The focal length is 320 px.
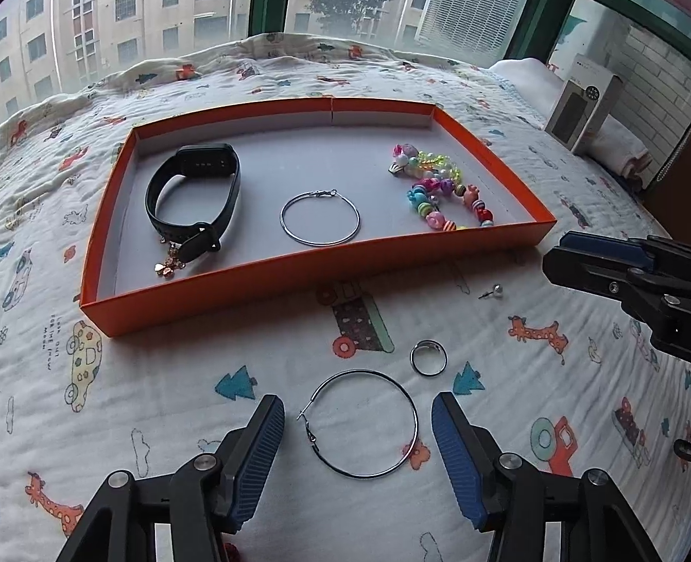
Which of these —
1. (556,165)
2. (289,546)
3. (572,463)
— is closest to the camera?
(289,546)

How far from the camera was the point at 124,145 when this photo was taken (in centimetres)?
18.7

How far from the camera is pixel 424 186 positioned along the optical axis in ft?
0.731

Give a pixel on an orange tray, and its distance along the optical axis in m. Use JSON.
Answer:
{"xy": [306, 273], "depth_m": 0.151}

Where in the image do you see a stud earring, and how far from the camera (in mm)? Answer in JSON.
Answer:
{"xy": [495, 292], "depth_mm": 178}

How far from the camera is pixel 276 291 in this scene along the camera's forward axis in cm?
15.5

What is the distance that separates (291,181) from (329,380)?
147 millimetres

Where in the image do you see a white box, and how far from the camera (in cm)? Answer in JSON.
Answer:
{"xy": [584, 108], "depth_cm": 34.7}

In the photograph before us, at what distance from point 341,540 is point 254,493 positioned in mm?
52

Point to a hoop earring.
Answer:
[320, 217]

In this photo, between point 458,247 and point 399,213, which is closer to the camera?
point 458,247

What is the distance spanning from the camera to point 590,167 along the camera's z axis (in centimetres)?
39.2

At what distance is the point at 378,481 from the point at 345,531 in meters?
0.025

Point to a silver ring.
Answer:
(428, 359)

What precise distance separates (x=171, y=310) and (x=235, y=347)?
3.7cm

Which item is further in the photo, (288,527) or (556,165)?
(556,165)

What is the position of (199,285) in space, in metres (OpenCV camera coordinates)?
(-0.063, 0.001, 0.127)

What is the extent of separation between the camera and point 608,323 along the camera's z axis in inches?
7.25

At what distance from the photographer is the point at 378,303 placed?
165mm

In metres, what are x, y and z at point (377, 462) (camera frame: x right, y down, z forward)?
(0.013, 0.075, 0.115)

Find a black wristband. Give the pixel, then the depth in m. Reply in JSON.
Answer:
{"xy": [192, 190], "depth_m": 0.201}

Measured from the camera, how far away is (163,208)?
0.188 m

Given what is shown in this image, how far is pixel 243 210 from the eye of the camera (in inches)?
7.60
